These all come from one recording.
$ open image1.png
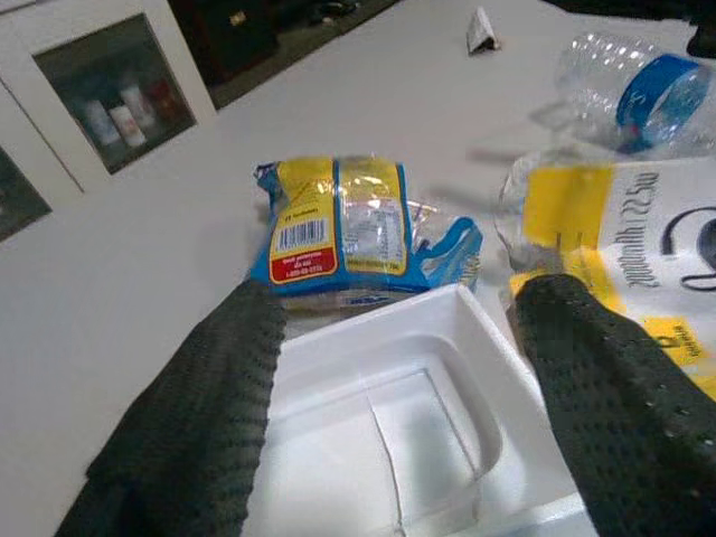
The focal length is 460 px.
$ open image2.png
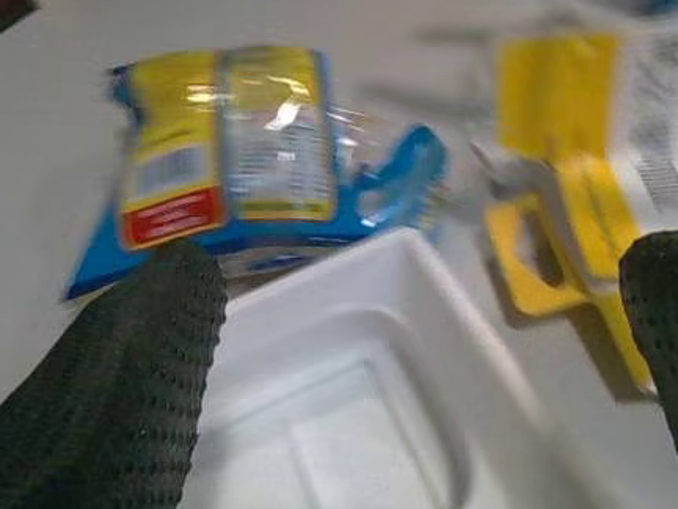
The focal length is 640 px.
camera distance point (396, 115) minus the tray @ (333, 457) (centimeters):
11.3
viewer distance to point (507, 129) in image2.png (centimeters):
19.3
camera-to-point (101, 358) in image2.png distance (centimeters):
6.9
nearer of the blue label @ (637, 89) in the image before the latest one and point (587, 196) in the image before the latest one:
point (587, 196) in the image before the latest one
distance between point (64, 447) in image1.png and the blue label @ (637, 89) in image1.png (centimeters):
39.3
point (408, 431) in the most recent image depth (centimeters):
17.4
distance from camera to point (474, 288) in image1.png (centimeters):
24.6
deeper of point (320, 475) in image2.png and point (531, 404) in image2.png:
point (320, 475) in image2.png
